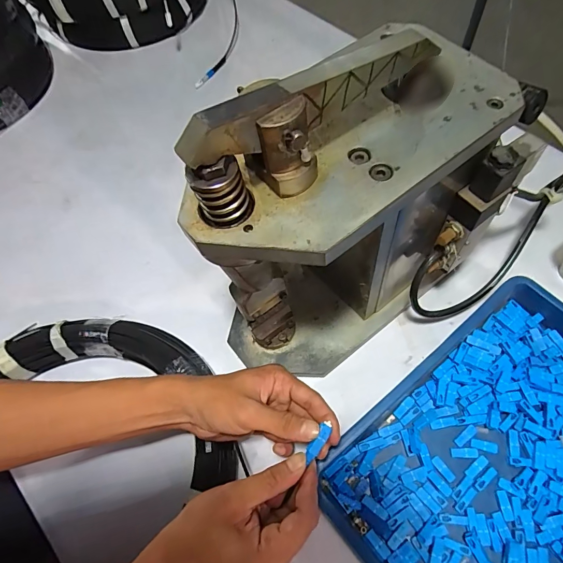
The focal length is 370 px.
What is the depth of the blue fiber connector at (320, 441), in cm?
29.7
